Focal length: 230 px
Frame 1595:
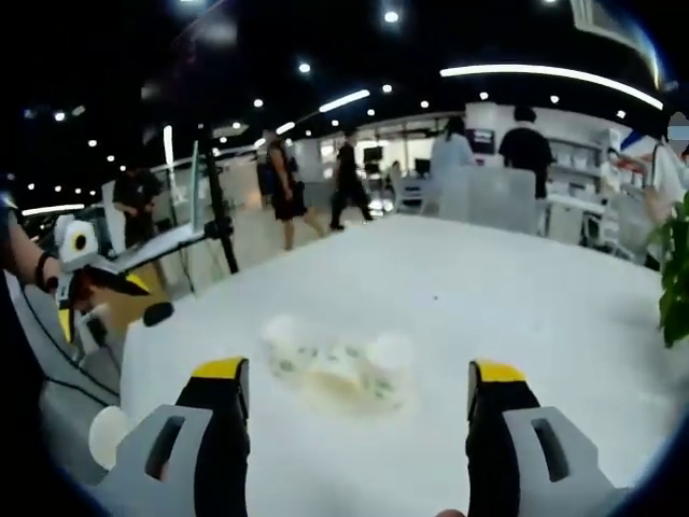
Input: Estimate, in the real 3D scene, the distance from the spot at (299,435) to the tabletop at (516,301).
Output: 41.9 cm
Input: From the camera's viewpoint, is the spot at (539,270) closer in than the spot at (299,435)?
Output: no
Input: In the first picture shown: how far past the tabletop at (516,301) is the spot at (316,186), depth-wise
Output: 439.3 cm
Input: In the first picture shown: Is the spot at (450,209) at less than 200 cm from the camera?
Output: yes
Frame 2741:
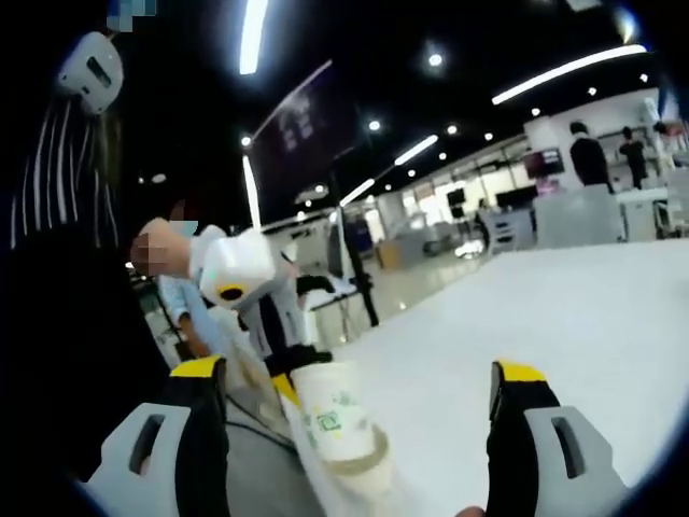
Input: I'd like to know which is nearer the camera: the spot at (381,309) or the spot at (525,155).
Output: the spot at (525,155)
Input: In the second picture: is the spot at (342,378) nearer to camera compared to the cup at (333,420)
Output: no
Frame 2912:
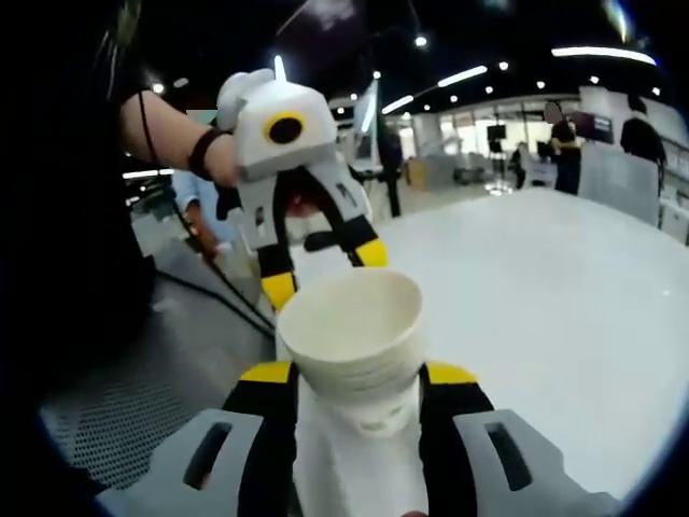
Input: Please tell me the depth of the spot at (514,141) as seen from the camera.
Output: 362.8 cm
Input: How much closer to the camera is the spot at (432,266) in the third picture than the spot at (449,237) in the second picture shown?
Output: 455.2 cm
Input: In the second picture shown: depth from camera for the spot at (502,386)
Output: 6.9 cm
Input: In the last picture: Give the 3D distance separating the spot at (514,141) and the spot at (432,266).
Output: 539.4 cm
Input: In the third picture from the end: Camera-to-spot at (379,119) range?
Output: 458.0 cm
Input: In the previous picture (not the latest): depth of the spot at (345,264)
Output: 66.5 cm
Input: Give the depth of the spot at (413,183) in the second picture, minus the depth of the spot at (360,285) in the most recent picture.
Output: 492.8 cm
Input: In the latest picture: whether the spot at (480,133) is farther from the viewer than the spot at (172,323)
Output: yes
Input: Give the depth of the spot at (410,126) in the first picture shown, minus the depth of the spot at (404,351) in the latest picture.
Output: 441.7 cm
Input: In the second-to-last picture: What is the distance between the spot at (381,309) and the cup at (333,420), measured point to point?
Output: 324.3 cm
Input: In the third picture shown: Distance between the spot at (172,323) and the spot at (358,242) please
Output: 18.4 cm
